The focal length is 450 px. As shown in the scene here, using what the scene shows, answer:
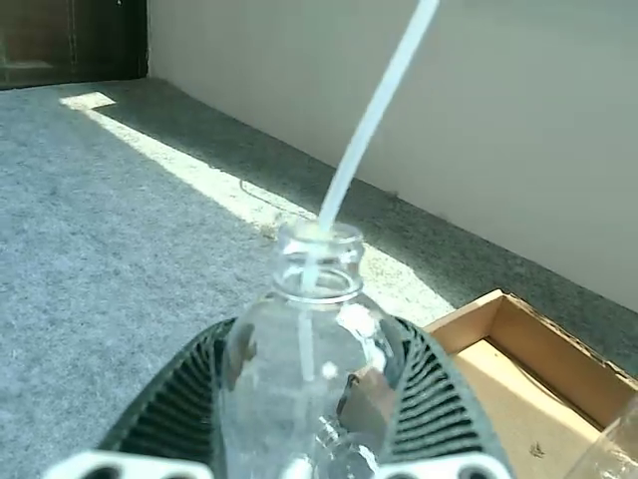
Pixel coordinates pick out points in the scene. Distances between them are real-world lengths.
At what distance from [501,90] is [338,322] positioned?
1.265 feet

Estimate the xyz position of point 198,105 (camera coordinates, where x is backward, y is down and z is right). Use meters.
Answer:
(-0.645, -0.193, -0.188)

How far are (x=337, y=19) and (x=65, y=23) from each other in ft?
1.251

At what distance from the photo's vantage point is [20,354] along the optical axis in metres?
0.256

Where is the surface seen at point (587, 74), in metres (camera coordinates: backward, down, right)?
(-0.369, -0.136, 0.211)

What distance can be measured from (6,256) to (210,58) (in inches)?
15.98

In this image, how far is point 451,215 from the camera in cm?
48.7

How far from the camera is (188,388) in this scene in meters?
0.090

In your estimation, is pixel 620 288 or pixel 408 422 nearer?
pixel 408 422

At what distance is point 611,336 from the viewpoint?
0.373 m

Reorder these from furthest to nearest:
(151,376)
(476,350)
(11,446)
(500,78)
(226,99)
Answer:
1. (226,99)
2. (500,78)
3. (476,350)
4. (151,376)
5. (11,446)

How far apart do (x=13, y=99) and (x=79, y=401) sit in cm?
47.5

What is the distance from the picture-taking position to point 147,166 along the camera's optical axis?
469 mm

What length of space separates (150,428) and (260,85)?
1.838 feet

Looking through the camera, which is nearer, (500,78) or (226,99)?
(500,78)

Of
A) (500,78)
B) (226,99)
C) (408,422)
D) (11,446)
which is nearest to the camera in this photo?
(408,422)

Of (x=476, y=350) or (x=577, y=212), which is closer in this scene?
(x=476, y=350)

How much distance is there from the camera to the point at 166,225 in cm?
38.8

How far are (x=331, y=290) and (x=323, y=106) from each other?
1.560 feet

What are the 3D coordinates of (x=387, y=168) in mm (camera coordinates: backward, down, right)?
(-514, -82, 65)

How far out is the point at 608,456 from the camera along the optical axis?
26.0cm

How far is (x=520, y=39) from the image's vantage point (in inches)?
15.32

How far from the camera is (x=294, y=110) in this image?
0.565 metres
